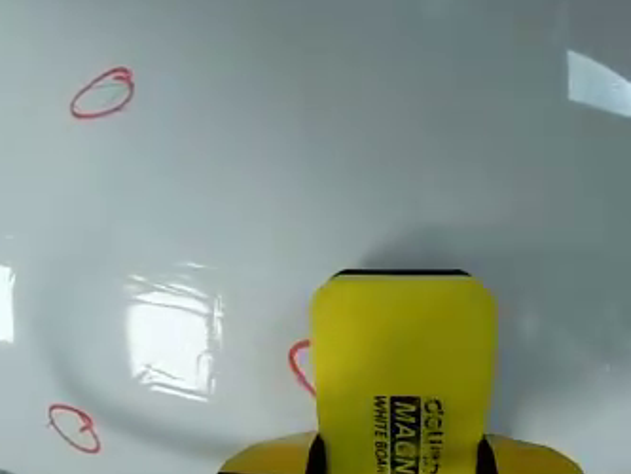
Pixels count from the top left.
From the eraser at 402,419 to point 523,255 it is 7.9cm.
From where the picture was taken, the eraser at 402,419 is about 8.9cm away.
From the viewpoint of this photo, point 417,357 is 8.8cm away.
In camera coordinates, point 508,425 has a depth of 13.1cm.
